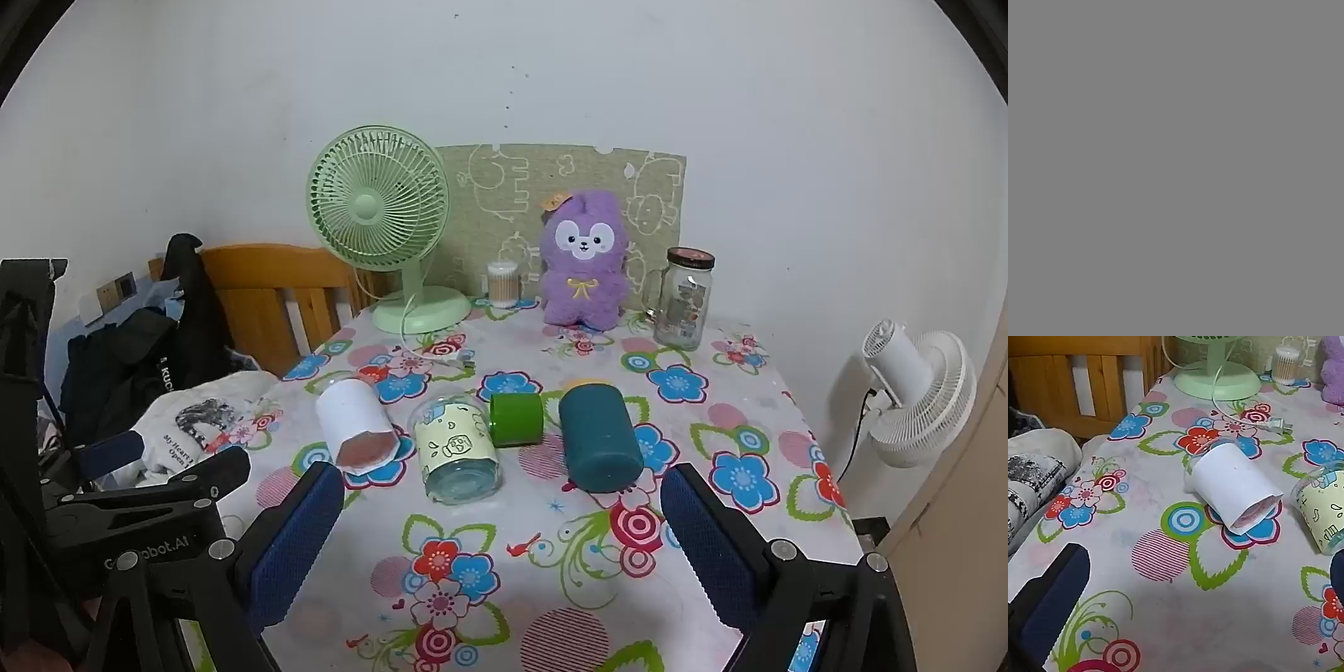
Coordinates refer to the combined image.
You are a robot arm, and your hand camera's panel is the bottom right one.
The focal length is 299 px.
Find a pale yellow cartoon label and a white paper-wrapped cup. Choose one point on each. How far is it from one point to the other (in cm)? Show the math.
Pale yellow cartoon label: pixel (1336, 512), depth ≈ 25.7 cm
White paper-wrapped cup: pixel (1233, 487), depth ≈ 28.0 cm
Offset in the image plane ≈ 9.8 cm
Depth offset = 28.0 - 25.7 = 2.3 cm
Total distance = √(offset in the image plane² + depth offset²) = √(9.8² + 2.3²) = 10.1 cm
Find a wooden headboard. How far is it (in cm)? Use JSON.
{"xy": [1069, 366], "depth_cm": 73.2}
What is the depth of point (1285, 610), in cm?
23.7
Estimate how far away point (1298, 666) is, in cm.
19.3
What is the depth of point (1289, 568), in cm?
27.3
